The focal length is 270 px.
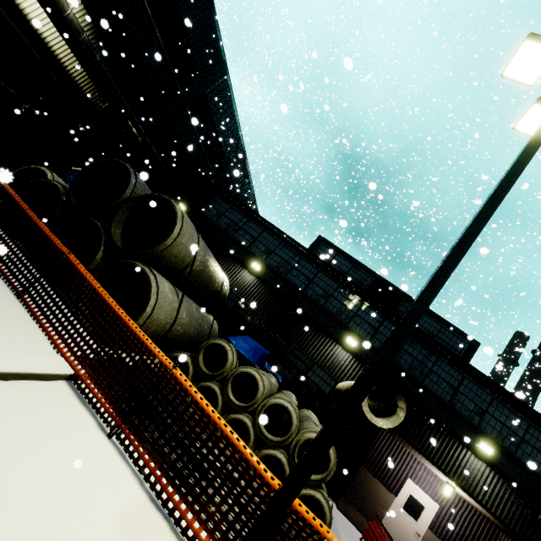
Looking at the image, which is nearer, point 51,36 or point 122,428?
point 122,428

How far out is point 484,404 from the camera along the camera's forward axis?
1123 cm

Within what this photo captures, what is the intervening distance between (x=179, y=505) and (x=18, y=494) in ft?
5.77

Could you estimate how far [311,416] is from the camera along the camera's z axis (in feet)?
30.2

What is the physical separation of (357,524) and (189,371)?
8.89m

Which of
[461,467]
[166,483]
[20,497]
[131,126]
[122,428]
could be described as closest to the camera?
[20,497]

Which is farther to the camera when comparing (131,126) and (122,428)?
(131,126)

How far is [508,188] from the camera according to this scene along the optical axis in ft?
13.8

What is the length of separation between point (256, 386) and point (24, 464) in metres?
9.74

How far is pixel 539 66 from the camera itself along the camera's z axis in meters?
5.26

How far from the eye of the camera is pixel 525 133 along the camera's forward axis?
6164 millimetres

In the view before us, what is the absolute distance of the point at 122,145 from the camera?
16.8 meters

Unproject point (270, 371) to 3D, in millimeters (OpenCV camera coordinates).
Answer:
(16, 3889, 10414)

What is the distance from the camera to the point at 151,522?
3133 millimetres

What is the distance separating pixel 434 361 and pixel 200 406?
11.9 meters

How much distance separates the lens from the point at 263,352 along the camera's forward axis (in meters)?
8.48

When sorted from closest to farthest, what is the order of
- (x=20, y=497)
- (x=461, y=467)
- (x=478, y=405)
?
(x=20, y=497), (x=461, y=467), (x=478, y=405)

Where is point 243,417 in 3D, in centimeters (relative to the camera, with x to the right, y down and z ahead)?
(-67, 355, 655)

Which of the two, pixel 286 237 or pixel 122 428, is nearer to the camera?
pixel 122 428

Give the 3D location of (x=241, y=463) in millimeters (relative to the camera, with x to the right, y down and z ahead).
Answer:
(-374, 2476, 3467)

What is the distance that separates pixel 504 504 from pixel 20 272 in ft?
53.7

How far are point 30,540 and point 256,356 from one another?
6.26m

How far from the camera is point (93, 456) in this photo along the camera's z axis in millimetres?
3309
